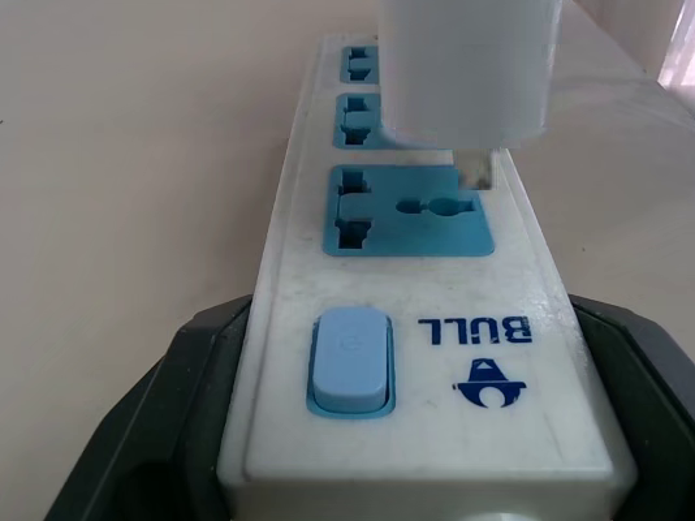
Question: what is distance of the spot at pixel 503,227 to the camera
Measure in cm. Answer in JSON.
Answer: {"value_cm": 10.3}

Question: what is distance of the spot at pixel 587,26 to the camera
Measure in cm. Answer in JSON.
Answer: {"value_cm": 28.5}

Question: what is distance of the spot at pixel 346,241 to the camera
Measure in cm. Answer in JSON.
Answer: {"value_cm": 10.7}

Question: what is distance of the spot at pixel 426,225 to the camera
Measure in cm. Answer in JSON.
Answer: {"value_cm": 10.4}

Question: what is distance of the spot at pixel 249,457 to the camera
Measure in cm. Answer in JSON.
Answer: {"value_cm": 6.8}

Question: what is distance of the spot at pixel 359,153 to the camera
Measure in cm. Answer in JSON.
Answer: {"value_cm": 12.9}

